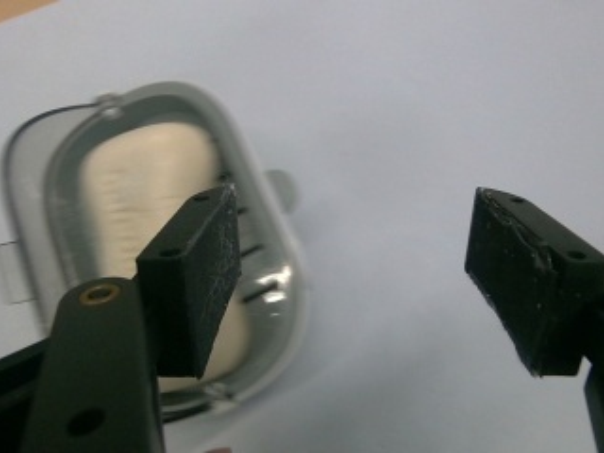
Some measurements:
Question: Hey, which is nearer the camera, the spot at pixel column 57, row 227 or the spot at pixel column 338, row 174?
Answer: the spot at pixel column 57, row 227

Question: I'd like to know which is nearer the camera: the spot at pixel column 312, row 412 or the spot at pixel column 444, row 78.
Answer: the spot at pixel column 312, row 412

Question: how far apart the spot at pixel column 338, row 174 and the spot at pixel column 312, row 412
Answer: roughly 4.3 in

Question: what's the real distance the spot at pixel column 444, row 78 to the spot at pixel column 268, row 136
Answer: roughly 3.9 in

